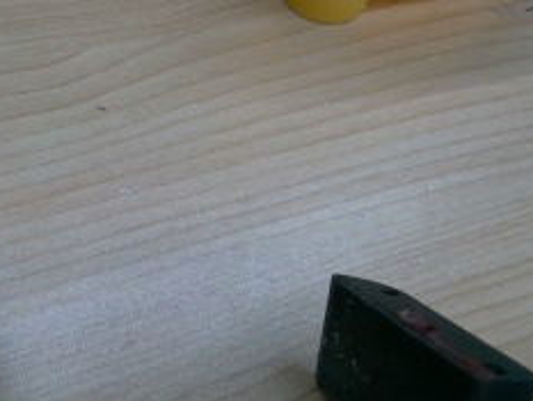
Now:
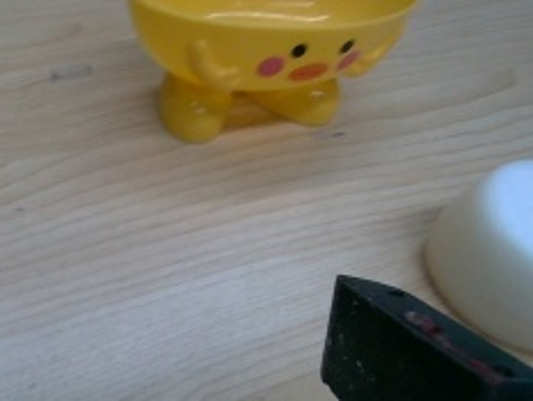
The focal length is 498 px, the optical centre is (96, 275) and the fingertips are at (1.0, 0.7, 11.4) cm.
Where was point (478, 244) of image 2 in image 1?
out of view
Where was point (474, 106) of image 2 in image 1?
out of view
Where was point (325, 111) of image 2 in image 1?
out of view
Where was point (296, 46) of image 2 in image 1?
out of view
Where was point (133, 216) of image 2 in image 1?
[254, 117]
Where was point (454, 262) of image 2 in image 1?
out of view
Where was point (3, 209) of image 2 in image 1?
[79, 108]
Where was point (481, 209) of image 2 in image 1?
out of view
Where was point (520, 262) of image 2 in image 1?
out of view
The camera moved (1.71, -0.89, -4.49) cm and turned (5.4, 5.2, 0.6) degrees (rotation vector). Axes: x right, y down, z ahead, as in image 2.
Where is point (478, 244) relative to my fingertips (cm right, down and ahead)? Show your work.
Same point in image 1: out of view, so can't triangulate
Estimated depth ~ 16.2 cm
Right of the camera ~ 12.6 cm
Down from the camera ~ -1.0 cm
Offset = (right, down, depth) - fingertips = (12.6, -1.0, 16.2) - (1.0, 0.7, 11.4) = (11.6, -1.7, 4.8) cm
Between the fingers? no
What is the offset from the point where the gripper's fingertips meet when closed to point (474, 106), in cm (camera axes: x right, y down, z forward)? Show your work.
Same point in image 1: out of view, so can't triangulate
Estimated depth ~ 25.6 cm
Right of the camera ~ 19.7 cm
Down from the camera ~ -8.8 cm
Offset = (right, down, depth) - fingertips = (19.7, -8.8, 25.6) - (1.0, 0.7, 11.4) = (18.7, -9.5, 14.2) cm
Between the fingers? no
